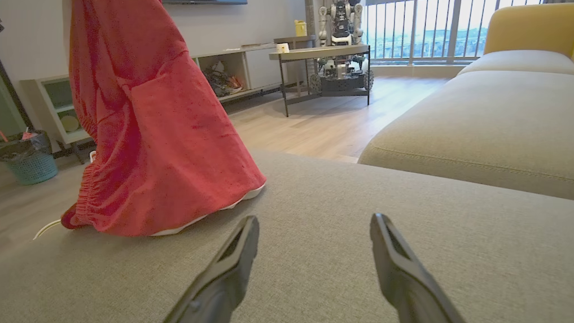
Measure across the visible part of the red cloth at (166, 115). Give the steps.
Real size ≈ 21.5 cm
Edge pixels: (162, 230), (171, 19)
Size in the image = √((171 − 162)² + (230 − 19)²) = 211 px
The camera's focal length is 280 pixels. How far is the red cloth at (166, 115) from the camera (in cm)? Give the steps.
Depth = focal length × real size ÷ size in the image = 280 × 21.5 ÷ 211 = 28.5 cm
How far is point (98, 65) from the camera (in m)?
0.27
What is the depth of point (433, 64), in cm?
352.5
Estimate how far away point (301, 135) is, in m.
1.83
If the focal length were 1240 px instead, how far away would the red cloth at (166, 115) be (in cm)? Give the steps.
Depth = focal length × real size ÷ size in the image = 1240 × 21.5 ÷ 211 = 126.4 cm
